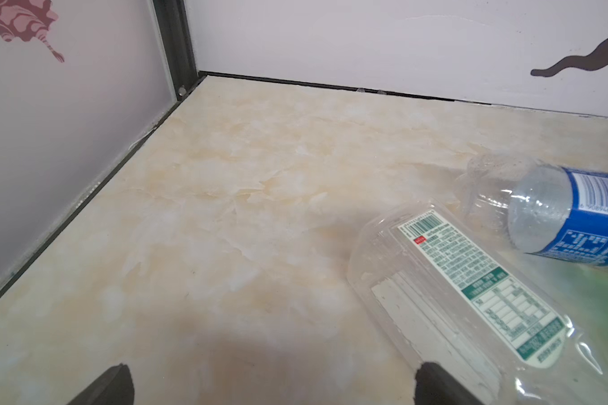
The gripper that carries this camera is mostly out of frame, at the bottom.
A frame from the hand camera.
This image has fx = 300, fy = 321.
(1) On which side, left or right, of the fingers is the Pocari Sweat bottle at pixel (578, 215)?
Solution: right
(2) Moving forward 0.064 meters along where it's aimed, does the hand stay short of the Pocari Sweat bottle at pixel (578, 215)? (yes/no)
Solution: yes
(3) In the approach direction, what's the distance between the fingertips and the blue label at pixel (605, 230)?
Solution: 89 millimeters
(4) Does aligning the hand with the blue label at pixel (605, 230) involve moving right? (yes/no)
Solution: yes
